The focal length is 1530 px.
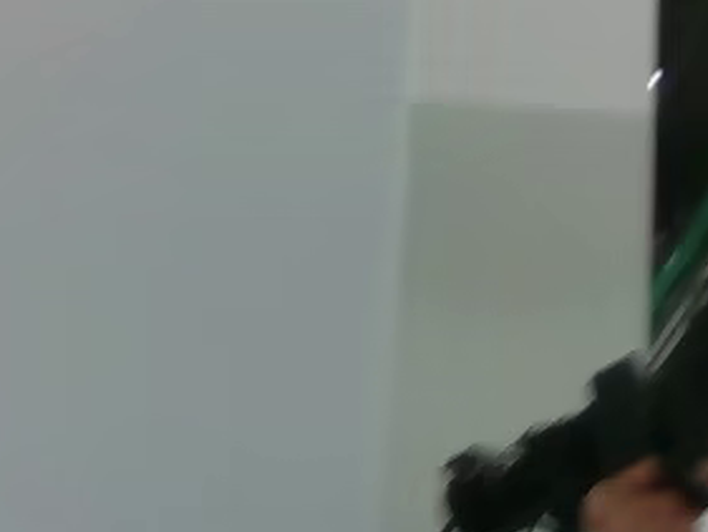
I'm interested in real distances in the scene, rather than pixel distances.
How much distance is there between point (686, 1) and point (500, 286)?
3759 mm

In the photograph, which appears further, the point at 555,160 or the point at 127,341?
the point at 555,160

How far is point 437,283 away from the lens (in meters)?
2.027

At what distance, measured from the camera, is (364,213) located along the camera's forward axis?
91.8cm

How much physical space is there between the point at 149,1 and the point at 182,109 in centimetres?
7.2

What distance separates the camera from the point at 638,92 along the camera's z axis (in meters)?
2.097

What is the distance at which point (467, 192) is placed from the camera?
2065mm

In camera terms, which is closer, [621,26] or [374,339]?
[374,339]

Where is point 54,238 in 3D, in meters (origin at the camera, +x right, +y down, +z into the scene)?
(-0.175, -0.016, 0.900)

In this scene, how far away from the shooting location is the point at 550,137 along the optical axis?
2.090 metres

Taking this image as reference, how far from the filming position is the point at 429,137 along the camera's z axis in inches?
81.77

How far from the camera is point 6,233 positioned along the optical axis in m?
0.899

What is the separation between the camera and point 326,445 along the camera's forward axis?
86.8 centimetres

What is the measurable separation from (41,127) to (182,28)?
105 millimetres

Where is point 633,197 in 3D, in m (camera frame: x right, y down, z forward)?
(0.376, -0.091, 2.085)

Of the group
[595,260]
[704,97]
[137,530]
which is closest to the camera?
[137,530]

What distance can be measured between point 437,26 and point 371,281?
1233mm

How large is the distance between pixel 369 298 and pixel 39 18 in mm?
262

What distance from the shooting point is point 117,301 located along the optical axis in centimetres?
89.0

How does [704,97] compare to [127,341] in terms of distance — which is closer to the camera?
[127,341]

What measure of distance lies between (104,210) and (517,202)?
3.993 ft

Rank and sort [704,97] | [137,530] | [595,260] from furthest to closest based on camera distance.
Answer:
[704,97] > [595,260] > [137,530]

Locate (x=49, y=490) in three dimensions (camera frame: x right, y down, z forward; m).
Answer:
(-0.170, 0.125, 0.849)
